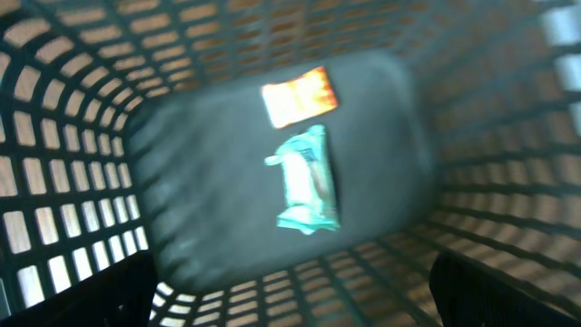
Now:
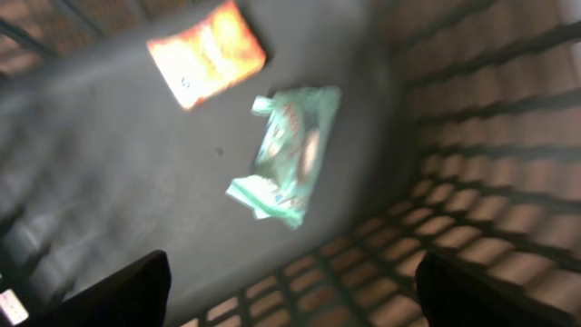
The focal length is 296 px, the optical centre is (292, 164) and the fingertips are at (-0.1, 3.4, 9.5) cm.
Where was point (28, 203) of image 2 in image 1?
[162, 174]
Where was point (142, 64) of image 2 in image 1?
[253, 97]
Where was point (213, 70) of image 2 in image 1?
[302, 107]
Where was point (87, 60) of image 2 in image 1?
[221, 90]
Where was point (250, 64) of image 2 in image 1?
[325, 107]
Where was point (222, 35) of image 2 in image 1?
[311, 87]
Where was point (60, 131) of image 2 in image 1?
[194, 130]
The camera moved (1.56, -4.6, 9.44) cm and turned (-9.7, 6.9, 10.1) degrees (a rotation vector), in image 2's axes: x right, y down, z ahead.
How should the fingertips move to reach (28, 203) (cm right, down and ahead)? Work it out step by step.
Same point in image 1: (162, 174)
Lens distortion: small
Without the rotation = (162, 174) rotated by (9.7, -6.9, -10.1) degrees = (116, 150)
Shift in x = 116 - 28 = 88 px
Pixels from centre = 116 - 292 = -176 px
Depth = (focal length * move right - pixels from centre * move ahead) / shift = (296 * 1.56 - (-176) * 9.44) / 88 = (461.76 - (-1661.44)) / 88 = 2123.2 / 88 = 24.1 cm
Right of the camera: about -21.8 cm
Down from the camera: about 3.2 cm
From the fingertips = (right, down, depth) - fingertips = (-21.8, 3.2, 24.1) - (-0.1, 3.4, 9.5) = (-21.7, -0.2, 14.6) cm
Is that point where the fingertips would close? no
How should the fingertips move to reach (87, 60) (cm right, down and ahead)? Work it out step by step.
Same point in image 1: (221, 90)
Lens distortion: small
Without the rotation = (221, 90) rotated by (9.7, -6.9, -10.1) degrees = (159, 48)
Shift in x = 159 - 87 = 72 px
Pixels from centre = 159 - 292 = -133 px
Depth = (focal length * move right - pixels from centre * move ahead) / shift = (296 * 1.56 - (-133) * 9.44) / 72 = (461.76 - (-1255.52)) / 72 = 1717.28 / 72 = 23.9 cm
Right of the camera: about -16.8 cm
Down from the camera: about -8.5 cm
From the fingertips = (right, down, depth) - fingertips = (-16.8, -8.5, 23.9) - (-0.1, 3.4, 9.5) = (-16.7, -11.9, 14.4) cm
Is that point where the fingertips would close? no
